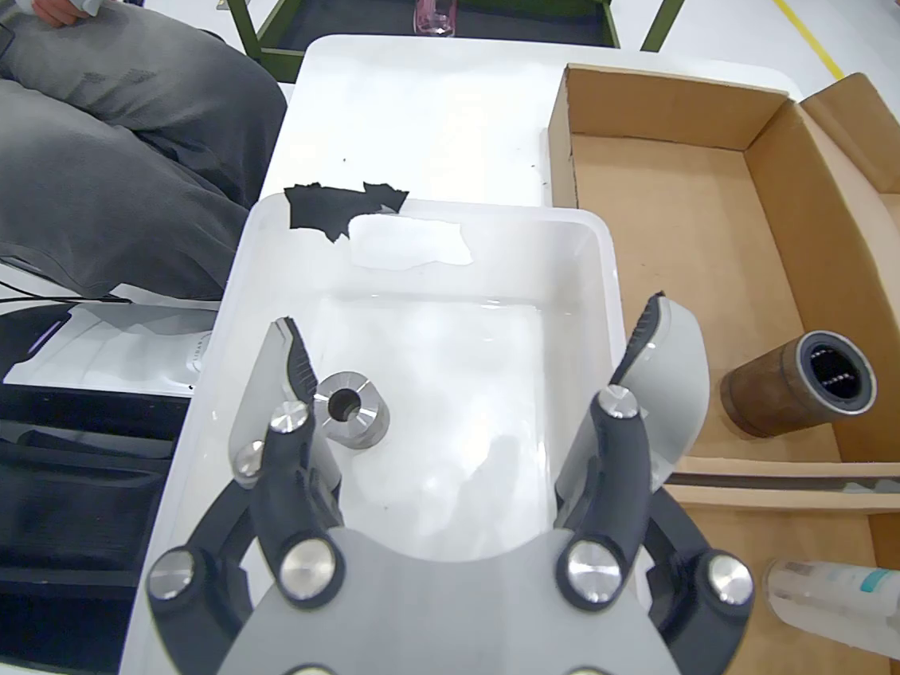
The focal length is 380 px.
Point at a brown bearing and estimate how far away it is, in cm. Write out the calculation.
Position in the image: (798, 382)
Endpoints: (787, 343), (808, 428)
Size in the image = √((808 − 787)² + (428 − 343)²) = 88 px
Actual size ≈ 5.2 cm
Depth = focal length × actual size / size in the image = 380 × 5.2 / 88 = 22.5 cm
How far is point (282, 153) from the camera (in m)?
0.355
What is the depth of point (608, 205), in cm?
34.2
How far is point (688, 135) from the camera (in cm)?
37.2
